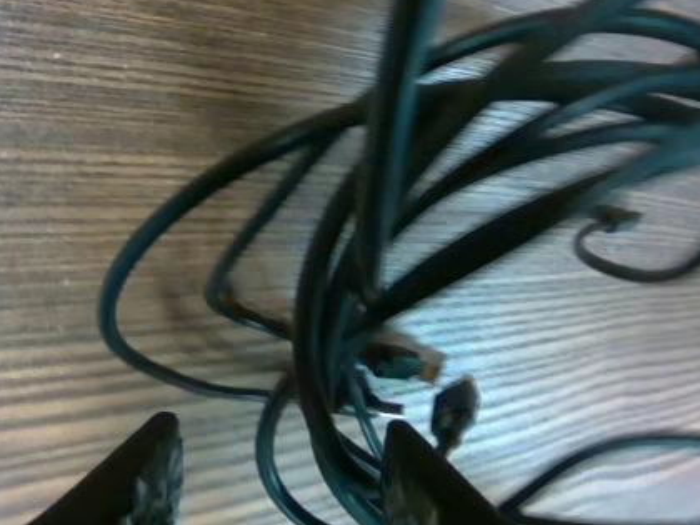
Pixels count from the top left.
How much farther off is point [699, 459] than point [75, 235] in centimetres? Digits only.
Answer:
26.2
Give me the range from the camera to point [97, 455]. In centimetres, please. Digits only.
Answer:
14.0
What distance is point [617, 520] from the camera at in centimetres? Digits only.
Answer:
34.8
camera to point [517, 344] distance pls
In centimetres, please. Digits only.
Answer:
22.3
